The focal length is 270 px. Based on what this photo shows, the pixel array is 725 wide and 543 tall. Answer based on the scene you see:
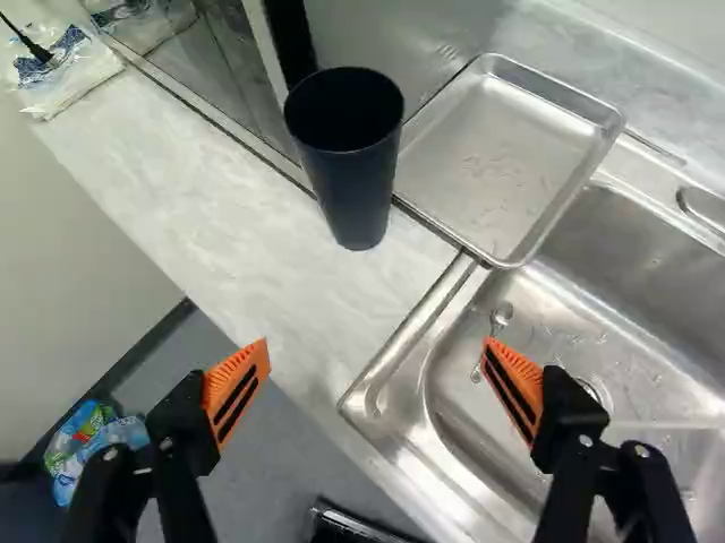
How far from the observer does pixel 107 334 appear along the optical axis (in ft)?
3.127

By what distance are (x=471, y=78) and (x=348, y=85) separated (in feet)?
0.996

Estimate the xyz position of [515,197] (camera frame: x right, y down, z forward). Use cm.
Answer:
(18.7, -11.2, 34.4)

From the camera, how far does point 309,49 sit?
18.8 centimetres

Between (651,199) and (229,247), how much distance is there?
557mm

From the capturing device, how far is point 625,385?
1.457ft

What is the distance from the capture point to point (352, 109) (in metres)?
0.227

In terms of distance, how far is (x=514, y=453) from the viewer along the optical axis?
16.93 inches

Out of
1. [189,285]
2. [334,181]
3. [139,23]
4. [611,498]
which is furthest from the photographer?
[139,23]

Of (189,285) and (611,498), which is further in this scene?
(189,285)

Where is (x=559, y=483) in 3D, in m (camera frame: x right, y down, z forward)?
(0.063, 0.067, 0.088)

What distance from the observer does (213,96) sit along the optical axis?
0.330 metres

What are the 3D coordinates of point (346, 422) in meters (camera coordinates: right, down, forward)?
(-0.026, 0.141, 0.272)

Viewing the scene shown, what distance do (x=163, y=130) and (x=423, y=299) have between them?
46.5 cm

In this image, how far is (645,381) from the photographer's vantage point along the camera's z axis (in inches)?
17.37

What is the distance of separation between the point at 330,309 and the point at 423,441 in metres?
0.167

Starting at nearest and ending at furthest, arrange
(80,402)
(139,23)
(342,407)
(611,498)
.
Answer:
(611,498), (342,407), (139,23), (80,402)

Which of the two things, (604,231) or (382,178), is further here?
(604,231)

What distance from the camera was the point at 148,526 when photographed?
3.074 ft

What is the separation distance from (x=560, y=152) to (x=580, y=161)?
0.094 ft

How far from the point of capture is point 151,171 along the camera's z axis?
386mm

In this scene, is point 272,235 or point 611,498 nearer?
point 611,498

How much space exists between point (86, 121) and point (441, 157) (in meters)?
0.567
